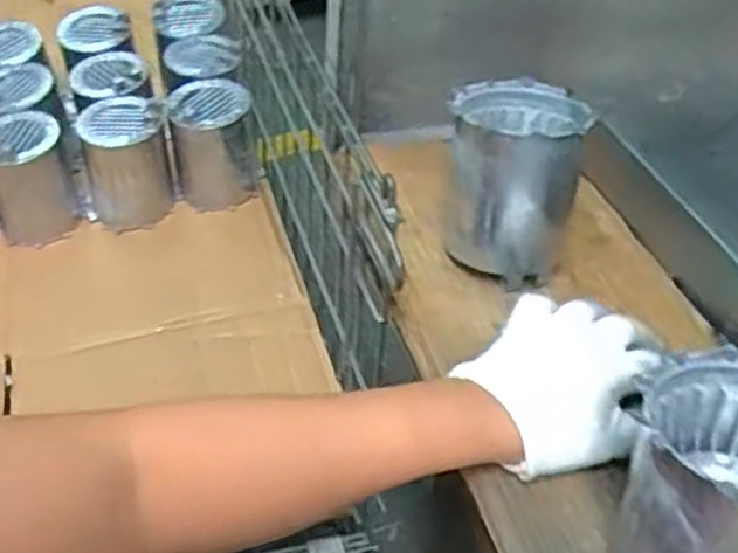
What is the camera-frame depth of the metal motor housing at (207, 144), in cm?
89.3
